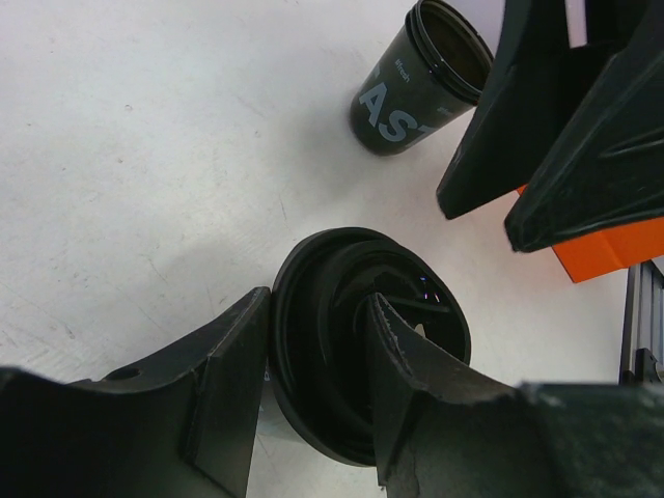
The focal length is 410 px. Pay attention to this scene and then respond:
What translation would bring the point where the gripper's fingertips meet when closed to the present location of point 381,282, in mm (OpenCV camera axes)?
(24, -6, 3)

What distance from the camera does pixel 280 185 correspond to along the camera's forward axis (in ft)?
0.912

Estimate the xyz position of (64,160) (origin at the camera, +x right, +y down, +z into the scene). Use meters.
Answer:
(-0.134, -0.047, 0.204)

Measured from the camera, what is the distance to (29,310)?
6.85 inches

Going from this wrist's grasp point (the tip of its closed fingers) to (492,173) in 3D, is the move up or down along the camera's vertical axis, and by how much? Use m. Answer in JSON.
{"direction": "up", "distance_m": 0.051}

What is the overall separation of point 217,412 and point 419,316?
0.313 ft

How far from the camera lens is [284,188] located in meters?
0.279

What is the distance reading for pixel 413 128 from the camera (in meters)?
0.316

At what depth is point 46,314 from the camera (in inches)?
6.96

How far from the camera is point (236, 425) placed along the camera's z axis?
97 mm

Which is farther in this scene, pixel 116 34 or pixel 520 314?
pixel 520 314

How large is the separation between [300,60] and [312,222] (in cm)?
15.1

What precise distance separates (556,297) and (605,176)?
36.7 cm

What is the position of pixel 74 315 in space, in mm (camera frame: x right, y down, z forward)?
(-116, 28, 183)

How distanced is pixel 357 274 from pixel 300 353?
0.114ft

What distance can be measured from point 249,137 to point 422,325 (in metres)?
0.184

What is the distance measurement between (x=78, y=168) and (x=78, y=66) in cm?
6.5

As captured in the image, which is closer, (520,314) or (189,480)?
(189,480)

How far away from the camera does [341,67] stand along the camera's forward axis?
36.8 cm

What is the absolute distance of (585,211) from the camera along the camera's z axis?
12.2 cm

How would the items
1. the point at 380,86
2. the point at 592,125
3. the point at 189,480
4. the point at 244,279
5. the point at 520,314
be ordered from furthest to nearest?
the point at 520,314 > the point at 380,86 > the point at 244,279 > the point at 592,125 > the point at 189,480

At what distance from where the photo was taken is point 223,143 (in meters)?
0.263

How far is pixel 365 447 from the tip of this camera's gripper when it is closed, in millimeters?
52

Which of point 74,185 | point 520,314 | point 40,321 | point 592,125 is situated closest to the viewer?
point 592,125

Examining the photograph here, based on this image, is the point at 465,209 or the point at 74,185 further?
the point at 74,185

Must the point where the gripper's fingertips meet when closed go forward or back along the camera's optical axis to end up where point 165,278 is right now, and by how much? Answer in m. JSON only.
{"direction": "forward", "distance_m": 0.062}

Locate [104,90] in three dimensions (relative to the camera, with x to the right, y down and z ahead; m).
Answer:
(-0.128, -0.092, 0.229)
